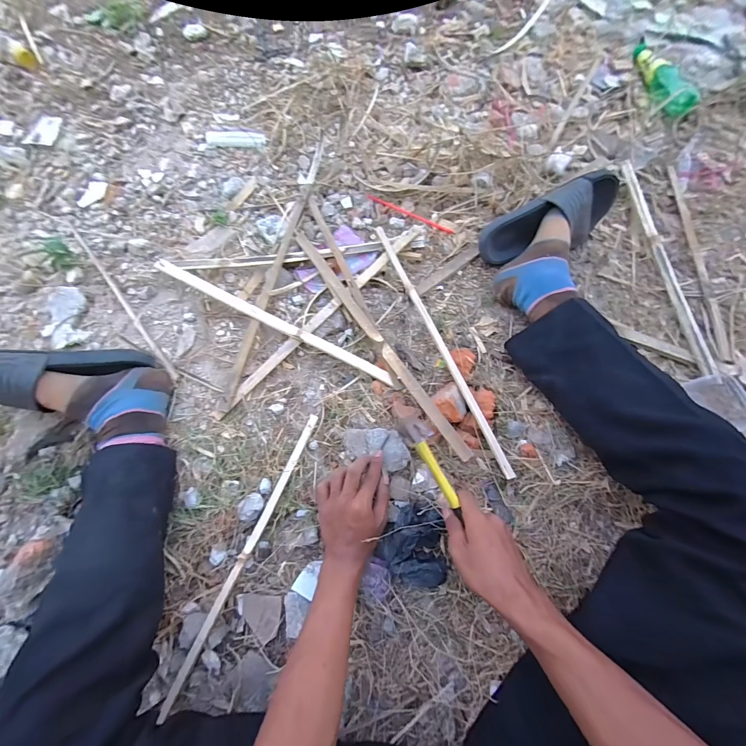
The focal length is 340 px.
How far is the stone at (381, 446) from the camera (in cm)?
51.6
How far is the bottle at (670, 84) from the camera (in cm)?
79.5
